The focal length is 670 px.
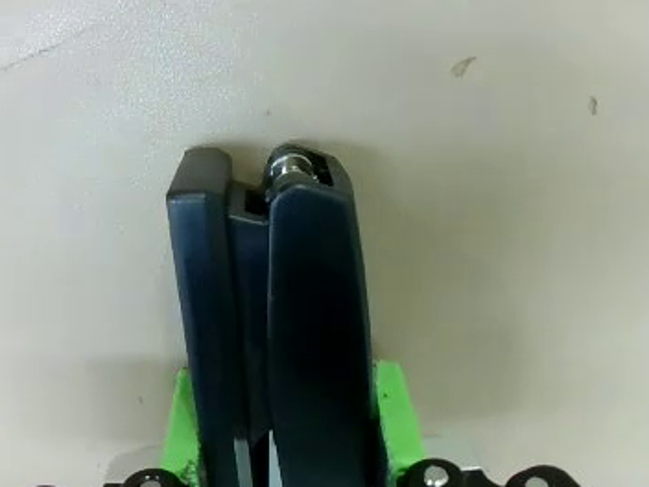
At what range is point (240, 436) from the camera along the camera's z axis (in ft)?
0.403

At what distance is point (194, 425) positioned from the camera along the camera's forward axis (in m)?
0.123

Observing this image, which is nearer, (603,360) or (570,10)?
(570,10)

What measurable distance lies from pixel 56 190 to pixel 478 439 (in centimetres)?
12.8

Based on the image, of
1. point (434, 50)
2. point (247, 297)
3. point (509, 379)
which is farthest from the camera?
point (509, 379)

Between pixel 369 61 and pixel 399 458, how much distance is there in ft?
0.261

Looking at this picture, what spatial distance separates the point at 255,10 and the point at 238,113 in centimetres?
2.2

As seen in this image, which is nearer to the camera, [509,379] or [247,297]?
[247,297]

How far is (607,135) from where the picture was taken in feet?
0.486

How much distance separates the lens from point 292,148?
137 mm

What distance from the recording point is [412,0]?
0.434 feet

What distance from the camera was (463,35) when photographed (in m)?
0.136

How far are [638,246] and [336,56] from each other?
9.2 centimetres

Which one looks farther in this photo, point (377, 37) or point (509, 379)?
point (509, 379)

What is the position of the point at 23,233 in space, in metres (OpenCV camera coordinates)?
(-0.069, -0.002, 0.143)

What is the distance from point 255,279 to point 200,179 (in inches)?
0.78

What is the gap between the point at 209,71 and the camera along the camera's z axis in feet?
0.438

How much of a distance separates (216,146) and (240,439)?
61 mm

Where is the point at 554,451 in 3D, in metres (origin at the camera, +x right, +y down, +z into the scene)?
(0.068, 0.061, 0.183)

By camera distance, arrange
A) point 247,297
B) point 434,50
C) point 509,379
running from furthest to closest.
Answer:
point 509,379
point 434,50
point 247,297

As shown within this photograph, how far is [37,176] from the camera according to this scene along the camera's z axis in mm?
138

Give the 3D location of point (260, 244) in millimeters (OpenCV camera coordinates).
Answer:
(-11, 0, 113)

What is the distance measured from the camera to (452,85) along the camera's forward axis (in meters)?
0.140
